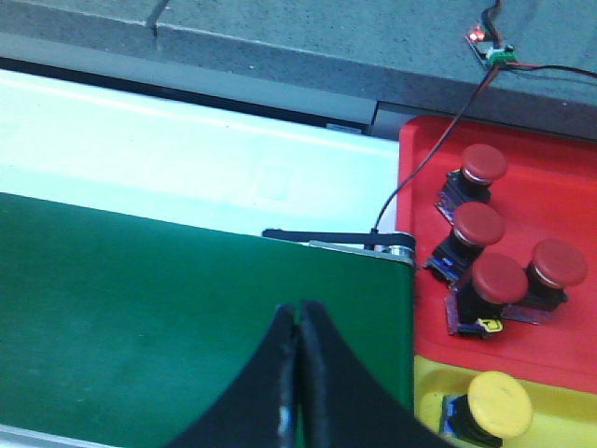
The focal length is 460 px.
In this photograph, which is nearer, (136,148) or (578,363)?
(578,363)

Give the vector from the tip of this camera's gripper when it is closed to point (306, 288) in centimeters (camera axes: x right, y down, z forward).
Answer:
(0.4, 1.9, 19.4)

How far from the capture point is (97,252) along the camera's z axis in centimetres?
31.3

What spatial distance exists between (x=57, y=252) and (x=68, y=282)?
0.025 metres

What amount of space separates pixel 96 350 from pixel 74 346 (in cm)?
1.4

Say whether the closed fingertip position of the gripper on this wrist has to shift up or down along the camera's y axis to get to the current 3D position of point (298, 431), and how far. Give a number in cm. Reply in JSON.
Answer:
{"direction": "down", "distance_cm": 2.4}

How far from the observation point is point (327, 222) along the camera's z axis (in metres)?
0.429

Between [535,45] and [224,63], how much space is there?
1.002ft

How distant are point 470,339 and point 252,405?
0.339 m

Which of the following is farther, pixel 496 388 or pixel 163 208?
pixel 163 208

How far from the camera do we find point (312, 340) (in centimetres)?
9.1

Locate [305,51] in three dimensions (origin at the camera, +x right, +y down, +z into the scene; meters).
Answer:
(0.009, -0.147, 0.419)

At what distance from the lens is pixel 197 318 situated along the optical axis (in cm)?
29.3

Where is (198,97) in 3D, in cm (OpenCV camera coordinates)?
(-10.6, -12.7, 50.4)

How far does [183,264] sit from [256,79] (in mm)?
222

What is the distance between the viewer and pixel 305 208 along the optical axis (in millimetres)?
437

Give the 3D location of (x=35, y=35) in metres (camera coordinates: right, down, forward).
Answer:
(-0.258, -0.176, 0.461)

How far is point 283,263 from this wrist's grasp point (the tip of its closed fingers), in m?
0.203

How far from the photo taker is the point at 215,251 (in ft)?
1.053

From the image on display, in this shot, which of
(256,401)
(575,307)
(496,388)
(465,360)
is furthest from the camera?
(575,307)

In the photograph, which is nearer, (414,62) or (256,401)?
(256,401)

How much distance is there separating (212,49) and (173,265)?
224 mm

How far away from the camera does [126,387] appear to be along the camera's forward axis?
0.874 ft

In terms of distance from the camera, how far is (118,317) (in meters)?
0.290

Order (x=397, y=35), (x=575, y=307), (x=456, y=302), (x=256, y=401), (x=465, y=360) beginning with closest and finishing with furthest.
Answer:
(x=256, y=401)
(x=465, y=360)
(x=456, y=302)
(x=575, y=307)
(x=397, y=35)

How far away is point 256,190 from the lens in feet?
1.459

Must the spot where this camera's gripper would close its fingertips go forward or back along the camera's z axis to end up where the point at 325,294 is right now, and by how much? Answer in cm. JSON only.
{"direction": "forward", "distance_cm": 19.3}
